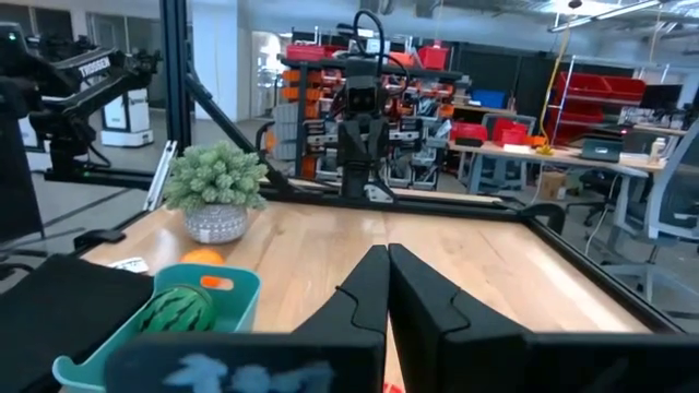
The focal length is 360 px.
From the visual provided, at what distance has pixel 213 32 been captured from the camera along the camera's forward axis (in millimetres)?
4365

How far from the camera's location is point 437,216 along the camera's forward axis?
0.713 meters

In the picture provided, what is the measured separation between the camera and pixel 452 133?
222.8cm

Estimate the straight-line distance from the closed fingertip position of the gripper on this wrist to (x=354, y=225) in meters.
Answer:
0.529

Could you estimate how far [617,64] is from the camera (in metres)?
3.855

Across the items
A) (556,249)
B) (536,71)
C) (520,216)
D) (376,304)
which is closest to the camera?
(376,304)

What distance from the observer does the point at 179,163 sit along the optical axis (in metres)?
0.481

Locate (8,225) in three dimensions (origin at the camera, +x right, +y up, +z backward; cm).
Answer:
(-187.5, -15.2, -192.5)

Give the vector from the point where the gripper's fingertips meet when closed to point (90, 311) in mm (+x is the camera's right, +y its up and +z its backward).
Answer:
(-258, -90, -224)

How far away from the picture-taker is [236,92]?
4.558 m

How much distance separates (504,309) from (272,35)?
468.1cm

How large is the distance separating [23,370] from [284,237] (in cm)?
33.7

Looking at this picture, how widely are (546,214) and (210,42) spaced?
4.690 metres

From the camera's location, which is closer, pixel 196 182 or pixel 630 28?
pixel 196 182

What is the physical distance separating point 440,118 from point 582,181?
1902 mm

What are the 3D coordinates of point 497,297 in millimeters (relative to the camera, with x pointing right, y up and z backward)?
(187, -128, -451)

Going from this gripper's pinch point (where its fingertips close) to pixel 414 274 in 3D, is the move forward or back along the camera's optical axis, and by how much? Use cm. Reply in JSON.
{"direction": "back", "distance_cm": 2.8}

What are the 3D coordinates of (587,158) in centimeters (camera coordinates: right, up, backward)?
(142.8, 23.5, -212.7)

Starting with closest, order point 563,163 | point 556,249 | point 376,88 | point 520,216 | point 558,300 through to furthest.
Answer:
point 558,300 → point 376,88 → point 556,249 → point 520,216 → point 563,163

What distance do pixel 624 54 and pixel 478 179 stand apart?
3.038m

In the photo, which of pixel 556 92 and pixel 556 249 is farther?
pixel 556 92

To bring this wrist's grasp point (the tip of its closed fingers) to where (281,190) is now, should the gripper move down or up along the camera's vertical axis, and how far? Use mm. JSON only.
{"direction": "up", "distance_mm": 33}

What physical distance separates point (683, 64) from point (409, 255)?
545.2 centimetres

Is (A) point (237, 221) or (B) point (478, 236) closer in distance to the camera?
(A) point (237, 221)

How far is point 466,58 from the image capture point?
365.2cm

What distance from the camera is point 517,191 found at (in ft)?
9.570

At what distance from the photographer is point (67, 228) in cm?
222.6
